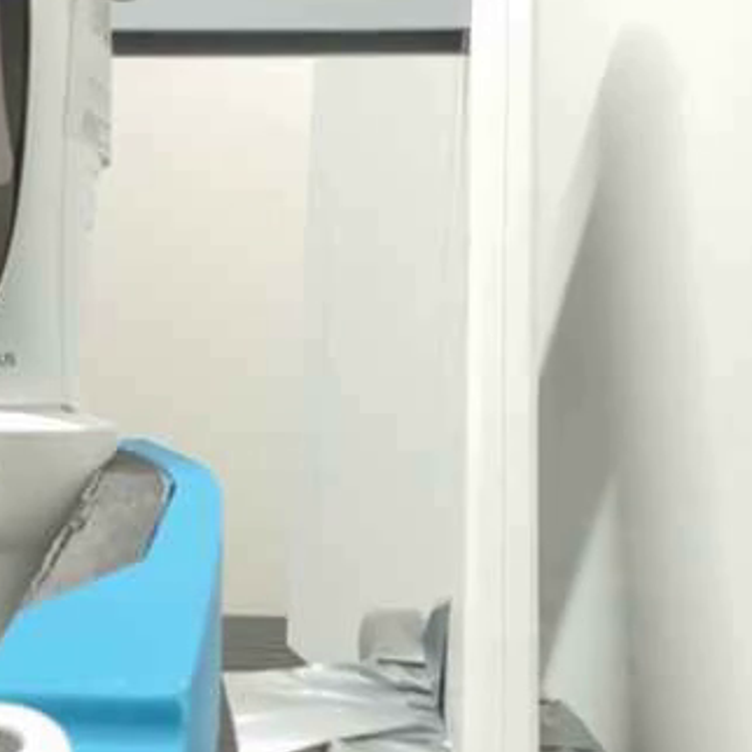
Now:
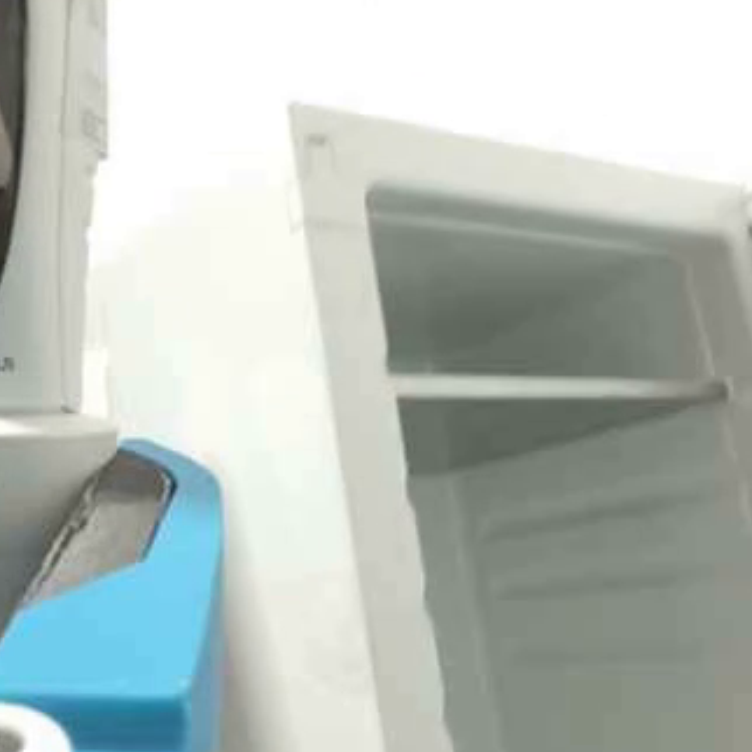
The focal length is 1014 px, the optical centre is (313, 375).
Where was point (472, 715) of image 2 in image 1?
hidden
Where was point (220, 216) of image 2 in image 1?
out of view
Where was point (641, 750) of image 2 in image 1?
out of view
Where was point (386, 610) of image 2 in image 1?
out of view
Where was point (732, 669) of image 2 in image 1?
out of view
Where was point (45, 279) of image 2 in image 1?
moved
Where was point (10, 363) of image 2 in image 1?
moved
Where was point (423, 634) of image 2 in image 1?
out of view
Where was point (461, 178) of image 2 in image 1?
out of view
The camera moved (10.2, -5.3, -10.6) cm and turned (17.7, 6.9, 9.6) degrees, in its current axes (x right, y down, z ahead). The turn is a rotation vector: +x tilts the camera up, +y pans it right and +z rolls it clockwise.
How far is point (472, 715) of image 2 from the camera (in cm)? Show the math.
In image 1: hidden, so can't triangulate
Estimated depth ≈ 74.4 cm
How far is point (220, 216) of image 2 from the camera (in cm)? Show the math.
In image 1: out of view, so can't triangulate
Estimated depth ≈ 46.9 cm
